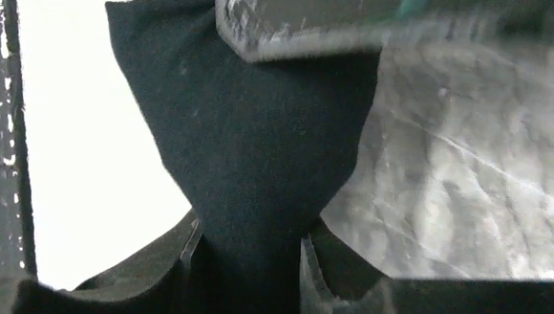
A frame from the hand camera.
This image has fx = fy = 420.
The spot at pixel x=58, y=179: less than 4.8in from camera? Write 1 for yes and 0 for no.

0

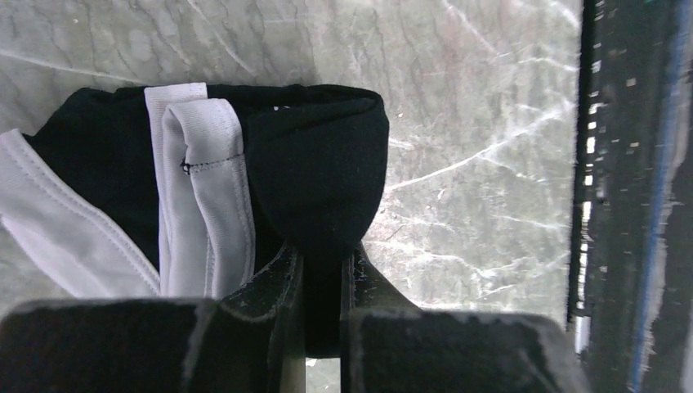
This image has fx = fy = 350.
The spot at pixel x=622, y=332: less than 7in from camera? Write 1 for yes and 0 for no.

0

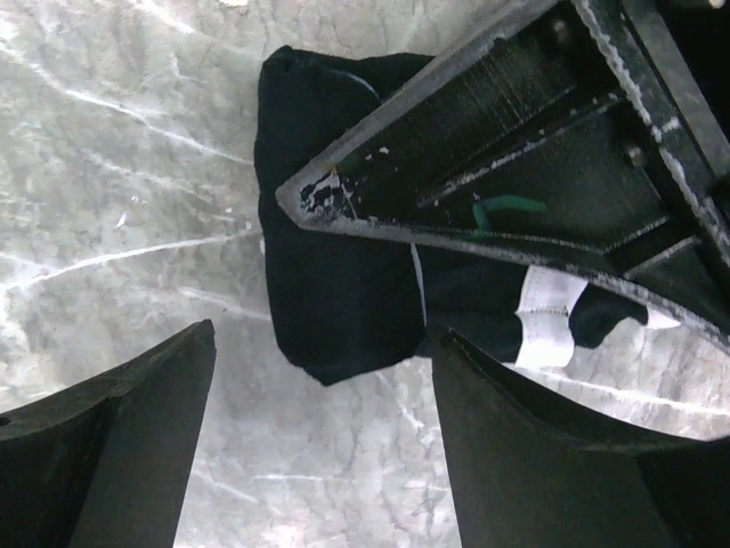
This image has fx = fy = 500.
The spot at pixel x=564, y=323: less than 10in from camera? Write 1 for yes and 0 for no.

1

